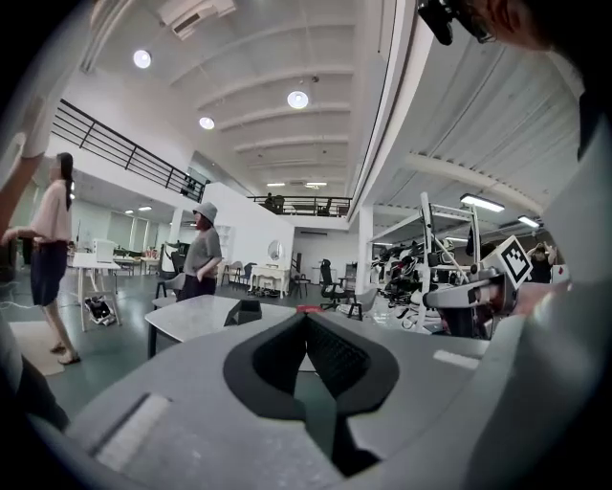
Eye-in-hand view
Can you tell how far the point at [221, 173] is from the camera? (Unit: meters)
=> 6.844 meters
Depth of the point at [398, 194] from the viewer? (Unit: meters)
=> 2.797 meters
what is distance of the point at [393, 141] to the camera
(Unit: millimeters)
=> 1231 millimeters
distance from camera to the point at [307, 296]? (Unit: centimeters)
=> 418.9 centimeters
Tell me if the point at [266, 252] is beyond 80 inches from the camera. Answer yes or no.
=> yes
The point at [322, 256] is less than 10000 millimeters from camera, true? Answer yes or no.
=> yes
